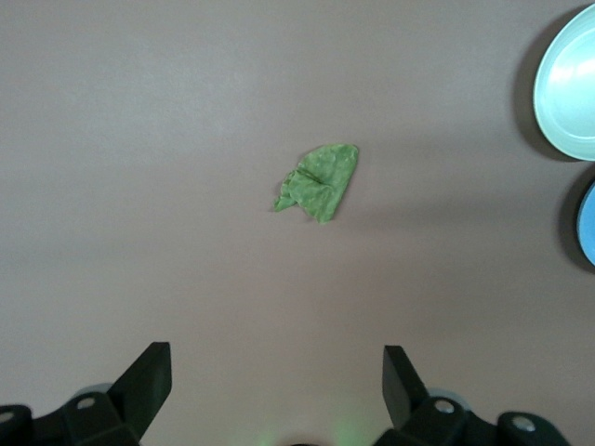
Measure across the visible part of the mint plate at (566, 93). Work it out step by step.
Actual size ≈ 15.5 cm
Opposite edges: (563, 27), (563, 153)
Apparent size = 153 − 27 = 126 px
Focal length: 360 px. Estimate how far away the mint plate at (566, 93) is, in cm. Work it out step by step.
Distance = focal length × actual size / apparent size = 360 × 15.5 / 126 = 44.3 cm
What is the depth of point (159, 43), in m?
0.47
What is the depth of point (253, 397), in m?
0.63
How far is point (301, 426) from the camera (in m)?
0.65
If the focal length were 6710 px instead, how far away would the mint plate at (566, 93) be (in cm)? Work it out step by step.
Distance = focal length × actual size / apparent size = 6710 × 15.5 / 126 = 825.4 cm
